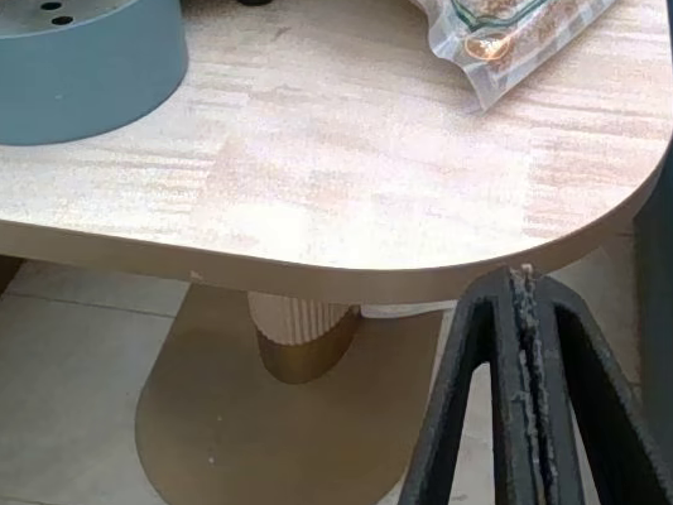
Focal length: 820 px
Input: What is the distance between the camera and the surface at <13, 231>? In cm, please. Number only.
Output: 32.9
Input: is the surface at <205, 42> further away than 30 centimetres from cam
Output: yes
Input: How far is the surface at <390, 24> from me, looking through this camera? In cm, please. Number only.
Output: 41.3
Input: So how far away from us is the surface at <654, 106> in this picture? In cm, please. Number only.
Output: 35.8
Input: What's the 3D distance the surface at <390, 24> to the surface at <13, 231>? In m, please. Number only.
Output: 0.201
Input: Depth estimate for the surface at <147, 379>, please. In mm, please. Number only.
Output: 1116
